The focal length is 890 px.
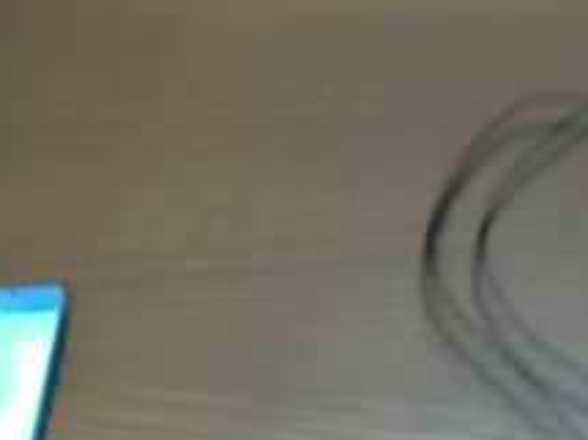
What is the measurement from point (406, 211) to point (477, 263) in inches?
2.28

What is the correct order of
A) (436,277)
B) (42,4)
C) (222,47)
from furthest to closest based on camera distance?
(42,4), (222,47), (436,277)

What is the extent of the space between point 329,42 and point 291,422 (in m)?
0.281

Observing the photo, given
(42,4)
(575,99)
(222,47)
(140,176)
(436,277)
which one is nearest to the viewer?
(436,277)

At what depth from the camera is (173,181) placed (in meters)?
0.606

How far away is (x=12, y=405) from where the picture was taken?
1.754ft

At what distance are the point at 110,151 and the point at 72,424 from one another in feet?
0.646

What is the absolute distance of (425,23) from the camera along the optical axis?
0.627m

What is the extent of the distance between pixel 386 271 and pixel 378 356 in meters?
0.054

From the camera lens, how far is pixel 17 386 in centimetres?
54.0

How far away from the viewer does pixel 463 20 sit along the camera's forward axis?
0.620m

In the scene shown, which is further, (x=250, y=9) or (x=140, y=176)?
(x=250, y=9)

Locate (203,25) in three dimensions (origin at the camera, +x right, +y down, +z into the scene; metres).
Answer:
(-0.066, -0.147, 0.679)

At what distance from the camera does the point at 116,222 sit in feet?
1.965

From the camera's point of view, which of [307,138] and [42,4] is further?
[42,4]

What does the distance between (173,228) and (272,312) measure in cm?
9.6

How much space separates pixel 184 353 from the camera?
534 millimetres

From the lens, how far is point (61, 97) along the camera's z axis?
67.3 centimetres

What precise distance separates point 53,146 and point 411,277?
11.18 inches

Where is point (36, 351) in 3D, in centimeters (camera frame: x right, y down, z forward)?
(-15.3, 7.9, 54.9)

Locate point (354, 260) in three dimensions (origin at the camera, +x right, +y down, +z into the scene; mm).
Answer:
(38, 25, 540)

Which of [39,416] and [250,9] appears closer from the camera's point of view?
[39,416]

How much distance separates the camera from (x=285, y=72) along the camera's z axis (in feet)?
2.080
